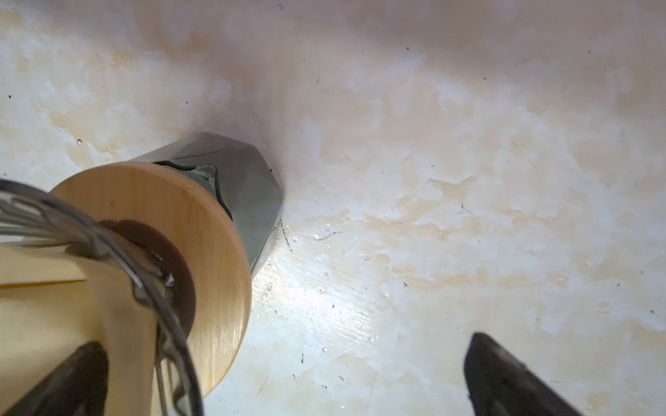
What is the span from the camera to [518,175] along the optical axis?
24.1 centimetres

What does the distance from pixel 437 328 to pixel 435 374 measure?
30 mm

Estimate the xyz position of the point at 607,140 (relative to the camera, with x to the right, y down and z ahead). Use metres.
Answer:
(0.160, -0.040, 0.236)

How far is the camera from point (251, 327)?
0.267m

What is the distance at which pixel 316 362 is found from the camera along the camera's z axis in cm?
27.2

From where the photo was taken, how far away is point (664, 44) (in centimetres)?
22.3

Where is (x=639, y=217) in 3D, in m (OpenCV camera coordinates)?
(0.180, 0.002, 0.247)

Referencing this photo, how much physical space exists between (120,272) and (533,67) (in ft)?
0.786

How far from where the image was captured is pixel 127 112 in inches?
9.03

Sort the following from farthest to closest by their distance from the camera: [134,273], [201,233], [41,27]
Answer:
1. [41,27]
2. [201,233]
3. [134,273]

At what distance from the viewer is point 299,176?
24.0 centimetres

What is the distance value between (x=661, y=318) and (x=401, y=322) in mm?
153

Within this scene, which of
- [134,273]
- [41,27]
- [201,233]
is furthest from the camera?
[41,27]

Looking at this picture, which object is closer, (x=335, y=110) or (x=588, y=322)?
(x=335, y=110)

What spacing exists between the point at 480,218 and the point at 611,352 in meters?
0.112

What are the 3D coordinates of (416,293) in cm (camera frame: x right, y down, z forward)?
(5.2, 5.0, 25.9)

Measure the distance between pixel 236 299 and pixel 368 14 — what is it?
172 millimetres

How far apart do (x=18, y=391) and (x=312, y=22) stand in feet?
0.693

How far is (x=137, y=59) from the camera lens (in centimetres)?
22.1

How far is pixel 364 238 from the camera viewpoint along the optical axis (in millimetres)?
250

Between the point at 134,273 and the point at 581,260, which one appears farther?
the point at 581,260

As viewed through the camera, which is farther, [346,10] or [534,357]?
[534,357]

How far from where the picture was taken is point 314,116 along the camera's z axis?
23.1 centimetres
